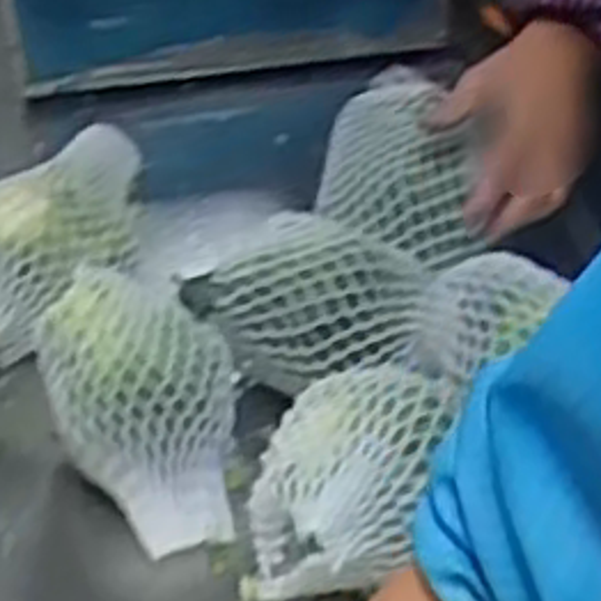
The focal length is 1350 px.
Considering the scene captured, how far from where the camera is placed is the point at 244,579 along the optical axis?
29.92 inches

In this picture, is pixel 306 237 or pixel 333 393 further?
pixel 306 237

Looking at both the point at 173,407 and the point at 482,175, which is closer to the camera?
the point at 173,407

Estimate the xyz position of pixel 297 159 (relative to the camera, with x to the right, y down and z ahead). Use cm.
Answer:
(-0.3, -12.5, 119.6)

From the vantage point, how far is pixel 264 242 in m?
0.86

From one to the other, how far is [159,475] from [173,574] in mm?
57

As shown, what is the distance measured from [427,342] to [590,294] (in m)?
0.48

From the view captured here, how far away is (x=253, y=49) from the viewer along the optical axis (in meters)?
1.32

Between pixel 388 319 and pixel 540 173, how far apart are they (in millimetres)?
184

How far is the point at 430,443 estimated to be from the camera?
0.69m

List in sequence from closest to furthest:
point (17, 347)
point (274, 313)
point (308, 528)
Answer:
point (308, 528)
point (274, 313)
point (17, 347)

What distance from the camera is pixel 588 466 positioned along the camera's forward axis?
1.167 ft

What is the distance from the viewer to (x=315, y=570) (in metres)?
0.67

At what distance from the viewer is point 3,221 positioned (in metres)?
0.92

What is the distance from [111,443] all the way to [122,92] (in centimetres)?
62.0

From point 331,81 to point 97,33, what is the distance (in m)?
0.23

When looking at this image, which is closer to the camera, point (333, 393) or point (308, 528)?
point (308, 528)

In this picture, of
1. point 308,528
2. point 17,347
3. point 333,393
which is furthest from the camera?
point 17,347

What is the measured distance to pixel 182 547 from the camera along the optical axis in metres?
0.77

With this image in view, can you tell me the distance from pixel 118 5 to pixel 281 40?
16.2 cm

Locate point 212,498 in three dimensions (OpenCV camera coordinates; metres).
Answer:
(-0.051, 0.116, 0.789)

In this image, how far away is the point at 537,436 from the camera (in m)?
0.37

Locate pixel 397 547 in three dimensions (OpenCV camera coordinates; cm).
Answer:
(4.9, 12.4, 68.2)
